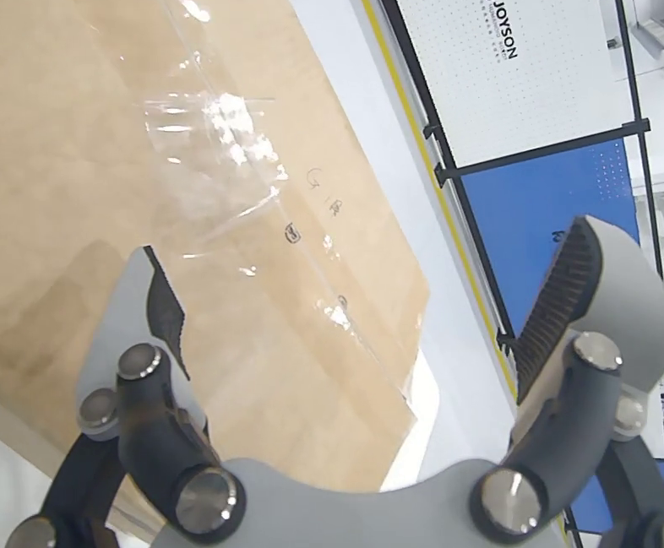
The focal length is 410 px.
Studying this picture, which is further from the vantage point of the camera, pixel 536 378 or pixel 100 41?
pixel 100 41

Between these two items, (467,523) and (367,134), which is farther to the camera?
(367,134)

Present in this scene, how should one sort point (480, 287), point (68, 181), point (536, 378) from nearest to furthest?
point (536, 378) → point (68, 181) → point (480, 287)

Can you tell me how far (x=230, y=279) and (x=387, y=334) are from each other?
13.3 centimetres

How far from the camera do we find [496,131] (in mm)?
2288

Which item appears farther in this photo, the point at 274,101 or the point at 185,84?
the point at 274,101

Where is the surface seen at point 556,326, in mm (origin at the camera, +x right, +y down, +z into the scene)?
(47, 13, 85)

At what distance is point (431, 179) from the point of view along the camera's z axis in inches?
97.01

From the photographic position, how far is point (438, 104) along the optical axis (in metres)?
2.352

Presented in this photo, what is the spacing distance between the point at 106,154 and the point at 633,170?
275.8cm

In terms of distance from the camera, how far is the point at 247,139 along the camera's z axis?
0.677ft

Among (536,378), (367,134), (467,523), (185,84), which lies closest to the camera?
(467,523)

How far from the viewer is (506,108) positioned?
7.137ft

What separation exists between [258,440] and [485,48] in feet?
7.772

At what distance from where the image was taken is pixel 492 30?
1.943 m

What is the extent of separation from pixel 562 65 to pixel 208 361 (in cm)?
237.6

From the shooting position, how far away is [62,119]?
0.140 m

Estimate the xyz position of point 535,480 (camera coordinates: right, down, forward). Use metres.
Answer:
(0.031, 0.032, 0.064)

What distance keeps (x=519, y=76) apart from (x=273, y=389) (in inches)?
93.17

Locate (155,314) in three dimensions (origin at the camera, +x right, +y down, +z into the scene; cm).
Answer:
(-4.1, 1.0, 10.3)

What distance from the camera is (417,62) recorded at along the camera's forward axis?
2246 mm

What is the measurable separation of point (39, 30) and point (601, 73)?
2.422 metres

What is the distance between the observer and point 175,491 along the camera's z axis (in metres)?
0.070
